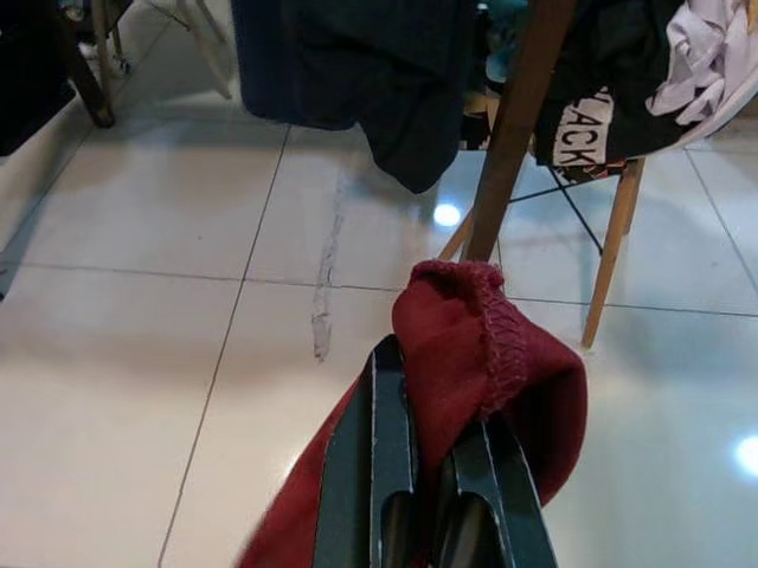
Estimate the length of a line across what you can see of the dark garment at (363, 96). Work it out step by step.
Real span ~ 17.4 cm
Edge pixels: (295, 96), (462, 96)
Span in the image = 462 - 295 = 167 px
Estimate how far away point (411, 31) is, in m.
0.422
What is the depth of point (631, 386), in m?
0.898
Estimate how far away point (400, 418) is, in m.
0.072
